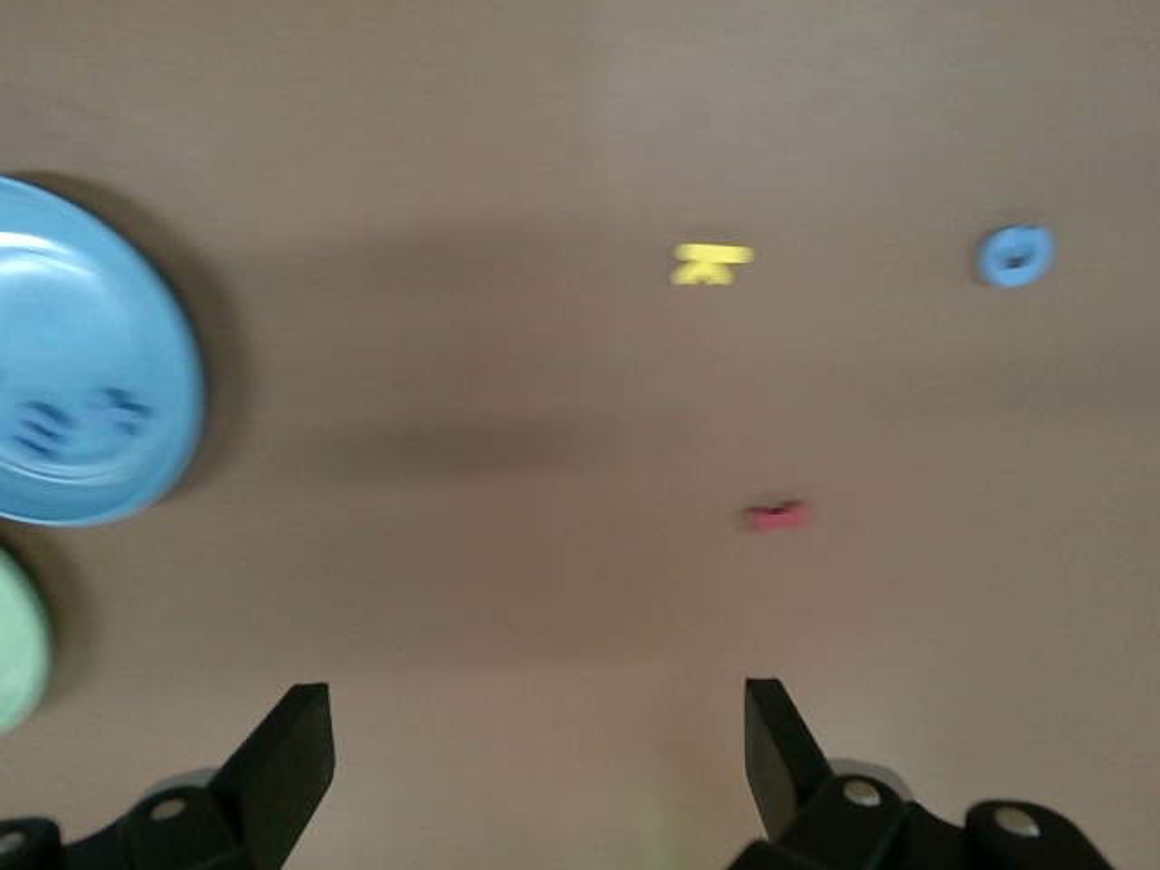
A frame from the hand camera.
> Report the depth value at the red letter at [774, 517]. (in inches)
17in
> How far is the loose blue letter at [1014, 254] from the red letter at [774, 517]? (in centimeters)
19cm
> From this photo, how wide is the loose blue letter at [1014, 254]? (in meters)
0.04m
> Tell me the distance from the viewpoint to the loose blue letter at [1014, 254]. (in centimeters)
37cm
